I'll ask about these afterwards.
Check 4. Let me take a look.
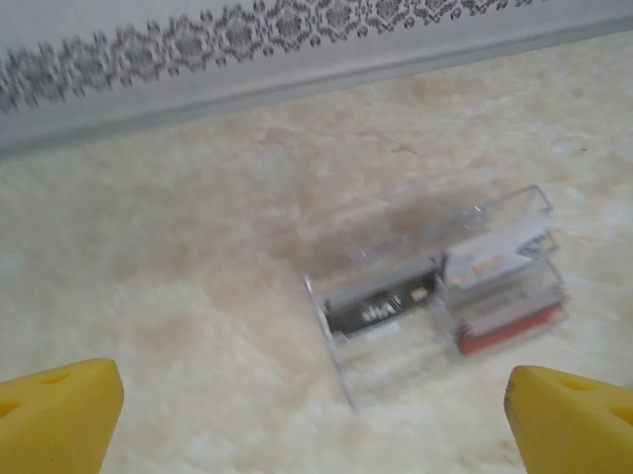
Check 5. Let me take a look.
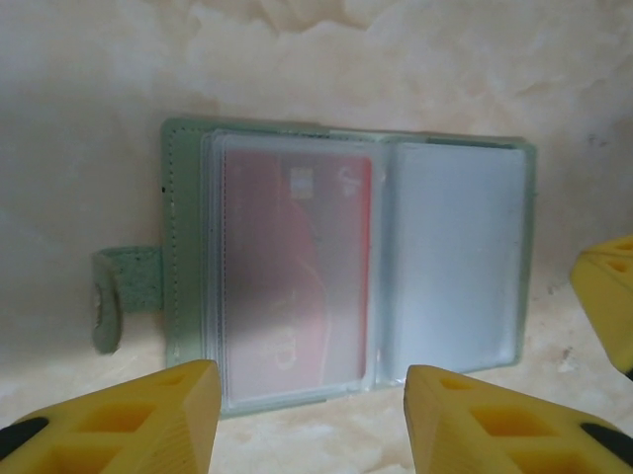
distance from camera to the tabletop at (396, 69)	152 millimeters
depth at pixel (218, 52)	129 millimeters
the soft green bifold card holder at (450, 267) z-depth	161 millimeters
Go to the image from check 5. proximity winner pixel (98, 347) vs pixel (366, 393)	pixel (98, 347)
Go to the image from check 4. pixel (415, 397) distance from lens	335 millimeters
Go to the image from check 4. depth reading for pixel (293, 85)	510 millimeters
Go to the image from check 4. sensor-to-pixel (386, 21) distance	472 millimeters
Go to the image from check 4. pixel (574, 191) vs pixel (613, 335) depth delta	64 millimeters
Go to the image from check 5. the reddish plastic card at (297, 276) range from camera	139 millimeters
